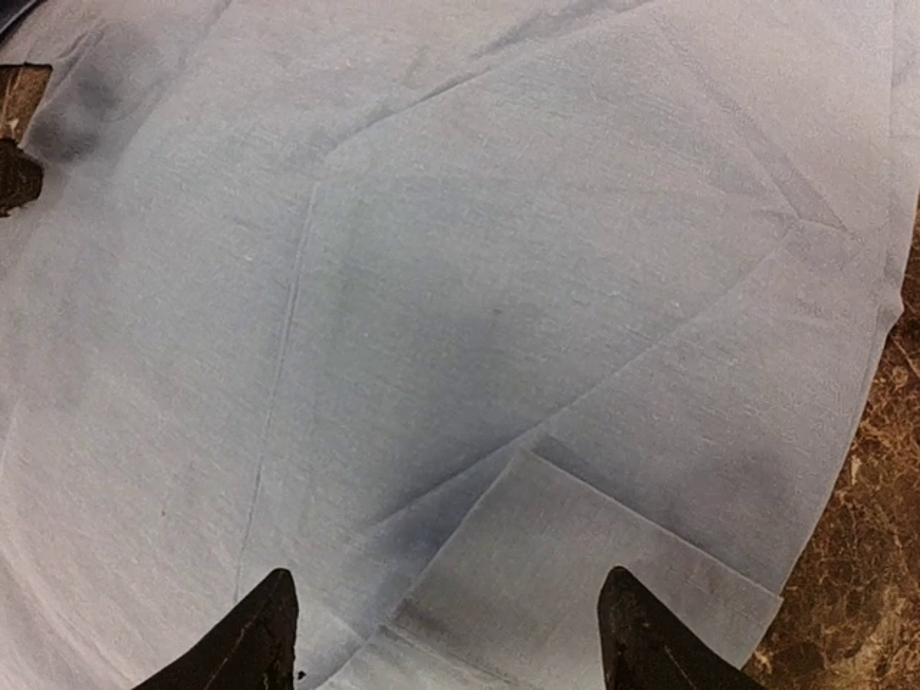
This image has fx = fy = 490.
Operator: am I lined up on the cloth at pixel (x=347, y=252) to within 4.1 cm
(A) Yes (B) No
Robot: B
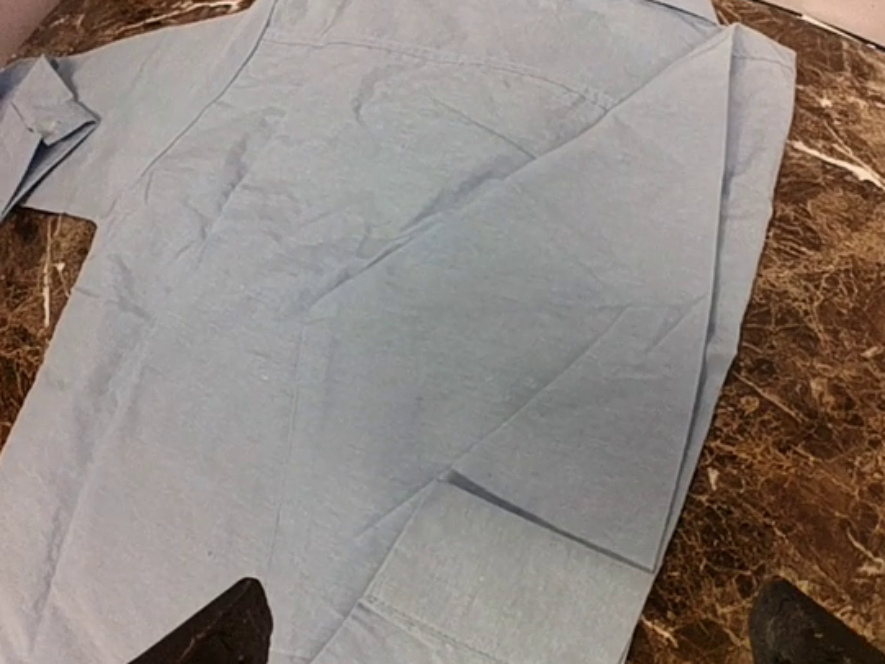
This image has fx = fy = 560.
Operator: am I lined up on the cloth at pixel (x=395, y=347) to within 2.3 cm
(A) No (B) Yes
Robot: A
